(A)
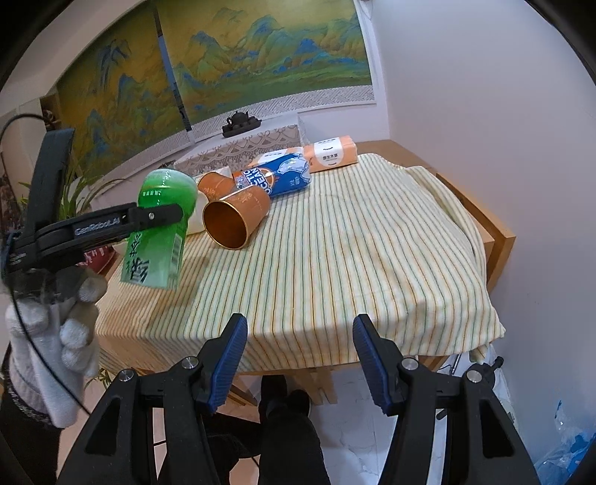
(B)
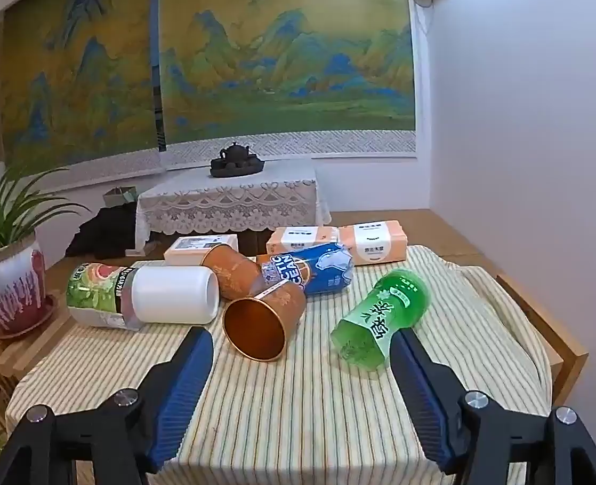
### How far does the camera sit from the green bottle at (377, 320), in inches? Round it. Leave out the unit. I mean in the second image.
12

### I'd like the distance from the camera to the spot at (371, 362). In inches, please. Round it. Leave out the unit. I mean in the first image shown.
3

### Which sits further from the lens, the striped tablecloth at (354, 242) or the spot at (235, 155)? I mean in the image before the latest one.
spot at (235, 155)

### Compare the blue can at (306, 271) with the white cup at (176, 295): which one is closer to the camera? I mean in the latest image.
white cup

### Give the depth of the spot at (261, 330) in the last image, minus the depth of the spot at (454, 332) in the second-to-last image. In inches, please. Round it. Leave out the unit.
7

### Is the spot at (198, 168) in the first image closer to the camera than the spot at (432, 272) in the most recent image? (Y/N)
N.

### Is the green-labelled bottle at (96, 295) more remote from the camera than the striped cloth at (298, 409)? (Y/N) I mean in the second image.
Y.

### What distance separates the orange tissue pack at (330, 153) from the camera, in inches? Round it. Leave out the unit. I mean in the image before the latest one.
17

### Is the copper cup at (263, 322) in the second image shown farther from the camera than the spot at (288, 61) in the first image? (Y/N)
N.

